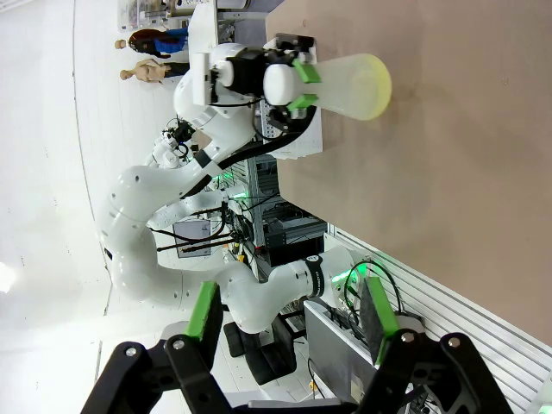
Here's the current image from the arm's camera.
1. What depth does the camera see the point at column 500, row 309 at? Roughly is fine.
33 cm.
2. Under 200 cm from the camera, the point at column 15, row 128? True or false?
False.
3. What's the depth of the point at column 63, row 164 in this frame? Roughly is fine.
375 cm.
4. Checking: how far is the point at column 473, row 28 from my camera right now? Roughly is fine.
29 cm.
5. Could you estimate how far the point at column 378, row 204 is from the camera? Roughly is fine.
57 cm.
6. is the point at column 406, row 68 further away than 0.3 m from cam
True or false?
True.
